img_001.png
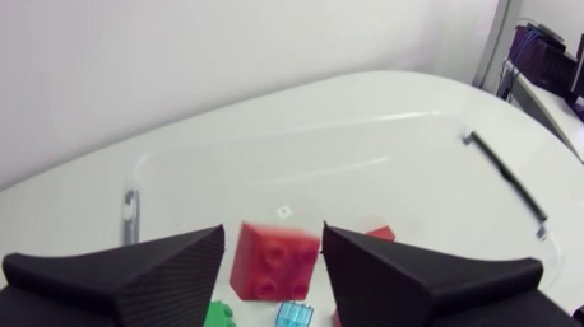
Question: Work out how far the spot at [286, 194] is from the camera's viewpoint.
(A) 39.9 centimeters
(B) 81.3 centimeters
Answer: A

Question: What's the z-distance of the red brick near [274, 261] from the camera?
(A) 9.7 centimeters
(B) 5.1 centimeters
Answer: A

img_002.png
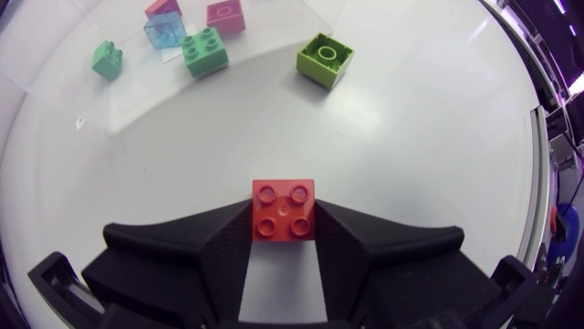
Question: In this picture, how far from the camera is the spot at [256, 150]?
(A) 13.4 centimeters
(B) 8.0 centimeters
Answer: A

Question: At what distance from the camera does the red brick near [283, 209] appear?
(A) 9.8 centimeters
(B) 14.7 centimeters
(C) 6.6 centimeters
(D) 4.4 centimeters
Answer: A

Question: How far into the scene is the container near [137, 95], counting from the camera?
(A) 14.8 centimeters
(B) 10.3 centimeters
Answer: A

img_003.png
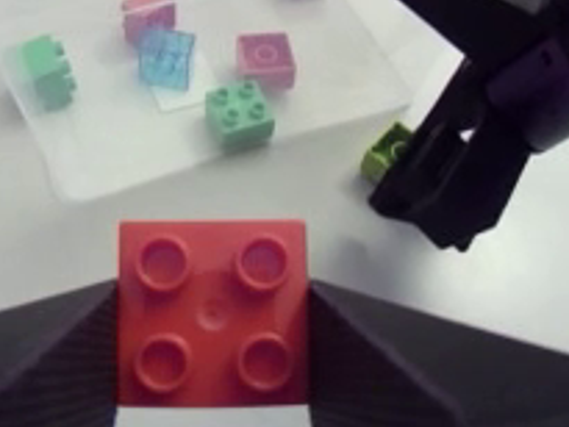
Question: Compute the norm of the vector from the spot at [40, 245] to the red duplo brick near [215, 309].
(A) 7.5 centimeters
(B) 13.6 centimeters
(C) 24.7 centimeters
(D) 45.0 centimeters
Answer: C

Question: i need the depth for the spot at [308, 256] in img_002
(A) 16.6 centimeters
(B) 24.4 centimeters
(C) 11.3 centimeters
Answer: C

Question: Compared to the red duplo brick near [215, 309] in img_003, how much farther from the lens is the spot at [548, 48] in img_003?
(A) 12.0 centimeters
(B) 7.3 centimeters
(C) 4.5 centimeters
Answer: A

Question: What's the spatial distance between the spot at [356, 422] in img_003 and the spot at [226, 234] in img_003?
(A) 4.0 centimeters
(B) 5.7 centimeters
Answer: A

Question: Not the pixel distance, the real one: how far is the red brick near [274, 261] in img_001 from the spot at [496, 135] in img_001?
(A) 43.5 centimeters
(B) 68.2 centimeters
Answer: B

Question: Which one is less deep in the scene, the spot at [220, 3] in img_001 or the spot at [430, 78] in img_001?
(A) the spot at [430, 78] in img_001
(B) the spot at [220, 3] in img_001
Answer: B

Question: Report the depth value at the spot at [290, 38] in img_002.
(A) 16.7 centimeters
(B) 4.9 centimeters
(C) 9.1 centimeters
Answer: A

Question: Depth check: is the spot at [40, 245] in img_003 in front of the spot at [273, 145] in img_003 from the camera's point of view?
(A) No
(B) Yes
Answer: B

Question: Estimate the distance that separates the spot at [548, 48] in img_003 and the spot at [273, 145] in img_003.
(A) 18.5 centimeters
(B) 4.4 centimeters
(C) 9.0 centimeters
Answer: A

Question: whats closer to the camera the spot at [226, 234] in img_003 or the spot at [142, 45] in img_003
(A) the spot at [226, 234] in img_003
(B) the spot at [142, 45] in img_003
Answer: A

